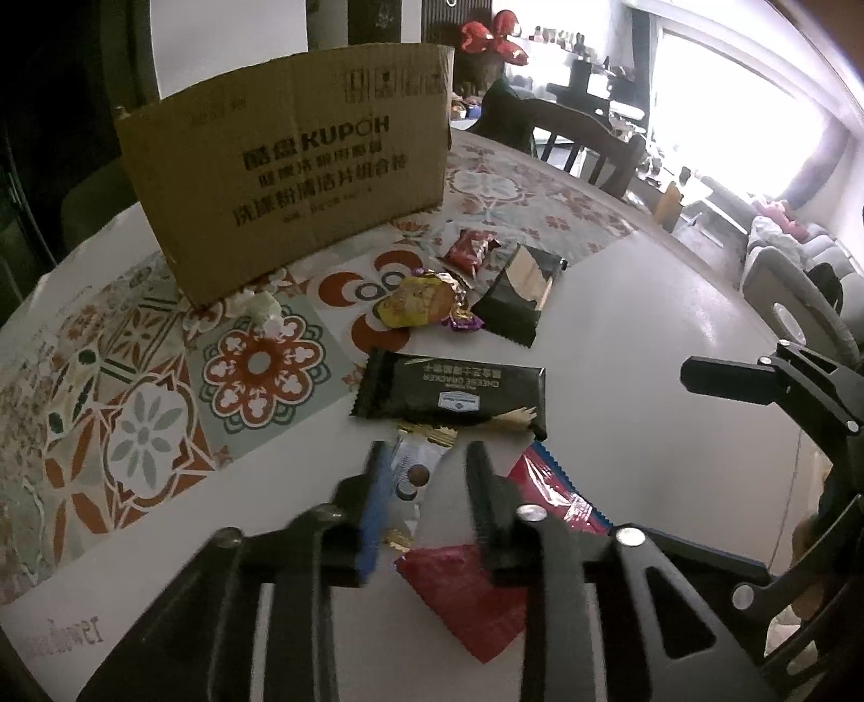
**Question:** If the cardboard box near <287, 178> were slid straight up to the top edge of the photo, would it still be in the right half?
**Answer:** no

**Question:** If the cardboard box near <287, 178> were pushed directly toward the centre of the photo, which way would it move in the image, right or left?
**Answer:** right

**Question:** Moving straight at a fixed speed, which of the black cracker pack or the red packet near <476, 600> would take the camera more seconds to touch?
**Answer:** the black cracker pack

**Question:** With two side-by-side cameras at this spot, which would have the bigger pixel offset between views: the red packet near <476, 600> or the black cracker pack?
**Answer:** the red packet

